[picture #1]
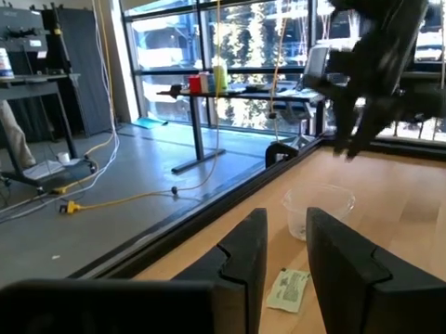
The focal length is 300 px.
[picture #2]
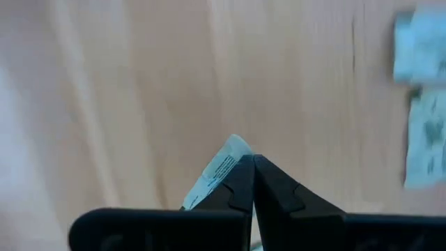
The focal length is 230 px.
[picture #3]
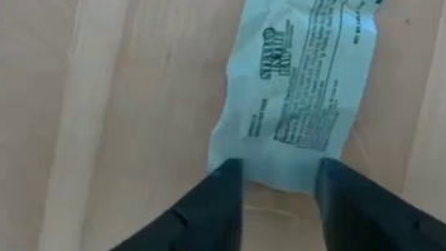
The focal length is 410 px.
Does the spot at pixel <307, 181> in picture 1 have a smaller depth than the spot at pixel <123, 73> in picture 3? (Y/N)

N

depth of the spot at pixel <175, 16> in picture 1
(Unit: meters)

approx. 4.0 meters

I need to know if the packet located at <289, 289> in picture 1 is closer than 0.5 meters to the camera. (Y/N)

Y

